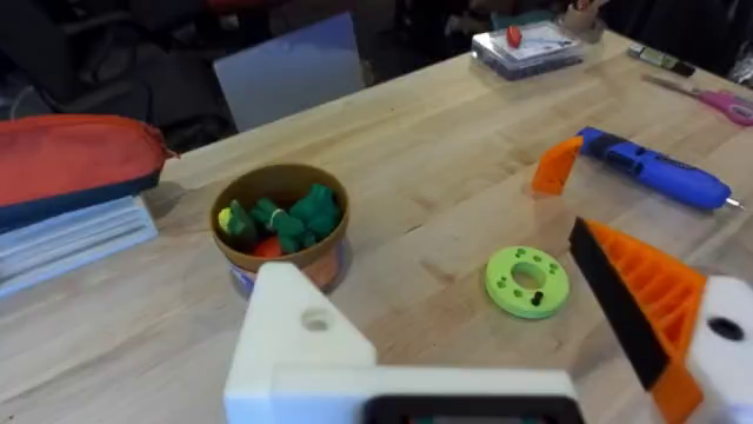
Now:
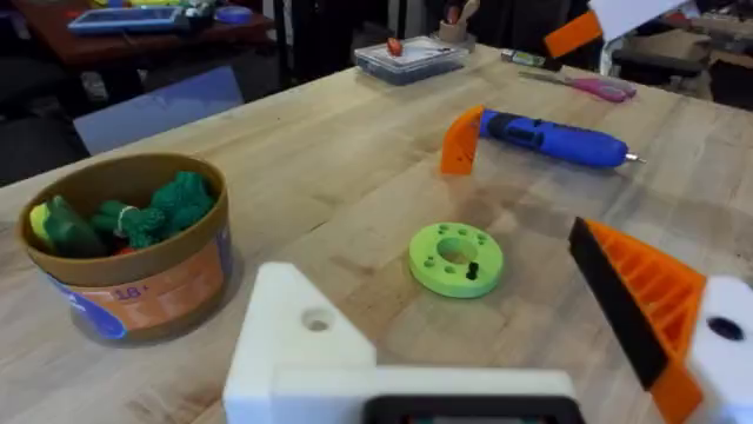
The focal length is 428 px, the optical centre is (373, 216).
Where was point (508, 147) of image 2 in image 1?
[606, 169]
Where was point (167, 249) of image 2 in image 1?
[306, 255]
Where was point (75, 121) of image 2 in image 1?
[215, 65]
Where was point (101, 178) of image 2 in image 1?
[259, 179]
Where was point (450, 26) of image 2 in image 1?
[577, 12]
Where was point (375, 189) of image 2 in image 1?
[468, 198]
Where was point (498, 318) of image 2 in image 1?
[551, 341]
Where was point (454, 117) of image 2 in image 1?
[559, 125]
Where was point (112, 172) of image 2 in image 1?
[266, 175]
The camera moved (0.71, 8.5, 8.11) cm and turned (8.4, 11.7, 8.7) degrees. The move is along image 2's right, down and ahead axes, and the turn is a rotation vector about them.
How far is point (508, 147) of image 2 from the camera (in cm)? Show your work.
Match in image 1: (606, 169)
Lens distortion: small
Without the rotation = (606, 169) rotated by (-8.4, -11.7, -8.7) degrees = (497, 208)
Shift in y = 208 − 147 = 61 px
Pixels from centre = 208 − 216 = -8 px
Depth = (focal length × move down − pixels from centre × move ahead) / shift = (428 × 8.5 − (-8) × 8.11) / 61 = (3638 − (-64.88)) / 61 = 3702.88 / 61 = 60.7 cm
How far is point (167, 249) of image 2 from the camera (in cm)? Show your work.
Match in image 1: (306, 255)
Lens distortion: small
Without the rotation = (306, 255) rotated by (-8.4, -11.7, -8.7) degrees = (222, 341)
Shift in y = 341 − 249 = 92 px
Pixels from centre = 341 − 216 = 125 px
Depth = (focal length × move down − pixels from centre × move ahead) / shift = (428 × 8.5 − 125 × 8.11) / 92 = (3638 − 1013.75) / 92 = 2624.25 / 92 = 28.5 cm
